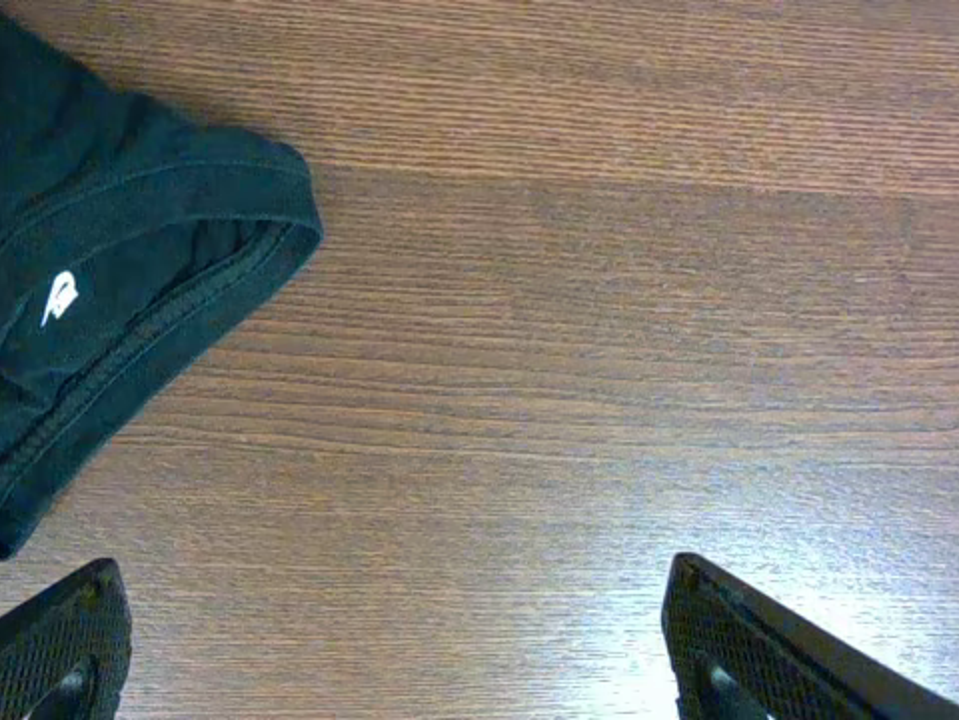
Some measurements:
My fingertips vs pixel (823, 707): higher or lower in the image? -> higher
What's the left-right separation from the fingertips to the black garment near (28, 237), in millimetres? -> 114 mm to the left
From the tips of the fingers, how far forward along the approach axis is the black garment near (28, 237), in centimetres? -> approximately 12.4 cm
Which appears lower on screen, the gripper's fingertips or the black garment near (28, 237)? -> the gripper's fingertips
